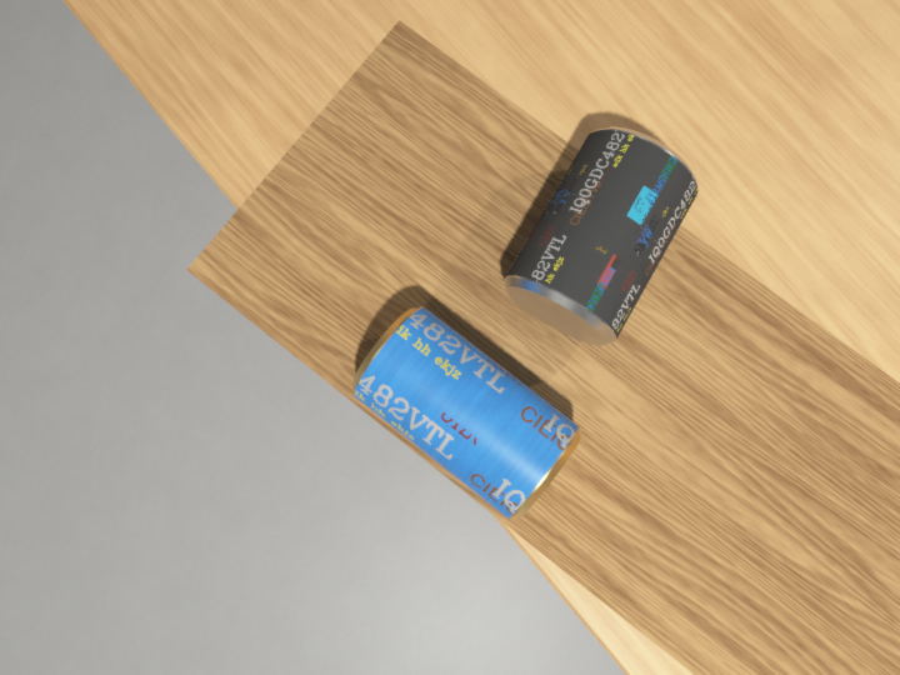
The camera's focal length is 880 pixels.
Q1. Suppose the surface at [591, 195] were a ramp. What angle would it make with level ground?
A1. Approx. 25°

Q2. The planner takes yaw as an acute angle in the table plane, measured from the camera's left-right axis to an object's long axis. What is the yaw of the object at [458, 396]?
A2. Approx. 38°

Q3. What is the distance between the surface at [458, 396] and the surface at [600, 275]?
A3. Approx. 0.102 m

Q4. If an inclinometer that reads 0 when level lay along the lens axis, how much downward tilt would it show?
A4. Approx. 80°

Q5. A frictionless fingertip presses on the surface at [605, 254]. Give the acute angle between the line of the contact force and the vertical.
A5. Approx. 11°

